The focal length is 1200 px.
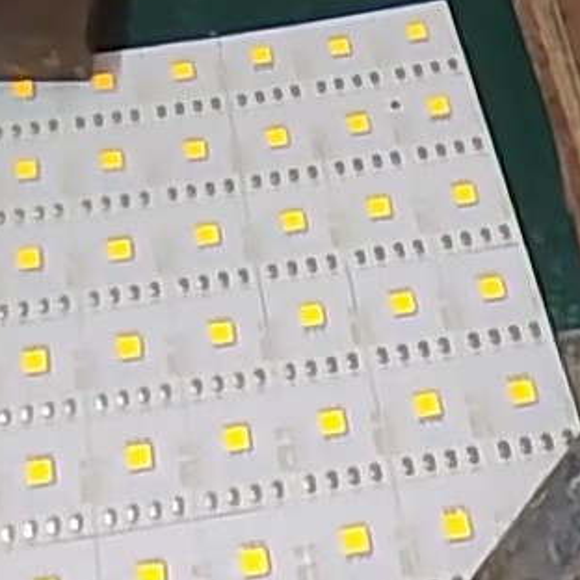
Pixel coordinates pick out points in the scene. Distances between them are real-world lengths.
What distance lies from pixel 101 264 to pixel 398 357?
0.221ft

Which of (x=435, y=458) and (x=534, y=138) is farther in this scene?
(x=534, y=138)

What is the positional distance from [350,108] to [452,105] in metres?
0.024

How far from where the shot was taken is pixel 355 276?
0.852 ft

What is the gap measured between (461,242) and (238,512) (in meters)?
0.075

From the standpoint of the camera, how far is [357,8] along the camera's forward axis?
0.965 feet

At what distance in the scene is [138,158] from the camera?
27.5 cm

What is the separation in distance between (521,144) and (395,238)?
0.041 meters

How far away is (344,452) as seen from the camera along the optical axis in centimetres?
24.1

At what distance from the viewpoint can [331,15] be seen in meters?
0.294

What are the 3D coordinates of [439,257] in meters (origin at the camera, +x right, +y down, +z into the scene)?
(0.033, -0.007, 0.261)

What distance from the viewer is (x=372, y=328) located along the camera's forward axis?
0.254 metres

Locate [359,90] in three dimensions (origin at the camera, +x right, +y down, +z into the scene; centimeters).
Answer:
(1.7, -4.8, 28.3)

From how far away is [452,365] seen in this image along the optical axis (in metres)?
0.249

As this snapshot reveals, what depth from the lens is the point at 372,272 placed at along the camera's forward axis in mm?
260

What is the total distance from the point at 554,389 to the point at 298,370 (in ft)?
0.171

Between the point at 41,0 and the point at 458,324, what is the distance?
4.93 inches

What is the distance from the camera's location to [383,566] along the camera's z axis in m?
0.231

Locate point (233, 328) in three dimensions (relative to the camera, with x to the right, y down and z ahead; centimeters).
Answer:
(-1.2, 0.8, 25.4)

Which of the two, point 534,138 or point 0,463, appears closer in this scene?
point 0,463

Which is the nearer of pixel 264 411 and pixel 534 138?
pixel 264 411
